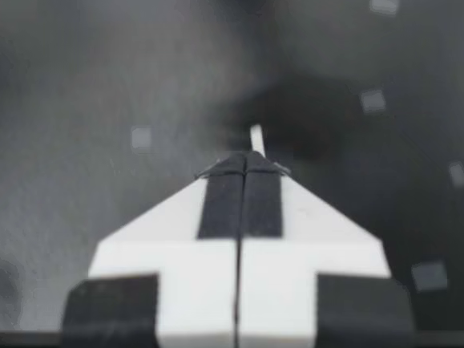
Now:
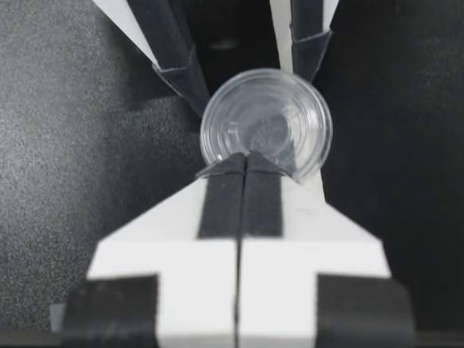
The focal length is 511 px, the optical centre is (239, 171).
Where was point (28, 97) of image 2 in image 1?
[126, 196]
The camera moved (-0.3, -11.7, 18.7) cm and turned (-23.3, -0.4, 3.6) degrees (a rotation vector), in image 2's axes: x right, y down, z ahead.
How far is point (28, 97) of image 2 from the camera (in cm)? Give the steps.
Match in image 1: (126, 196)
Lens distortion: small
With the camera's turn undone = (126, 196) rotated by (23.3, 0.4, -3.6) degrees = (118, -12)
Shift in y = -12 - 97 = -109 px
Pixels from centre = -12 - 171 = -183 px
Depth = (focal length · move down - pixels from centre · move ahead) / shift = (511 · (-11.7) - (-183) · 18.7) / (-109) = (-5978.7 - (-3422.1)) / (-109) = -2556.6 / (-109) = 23.5 cm
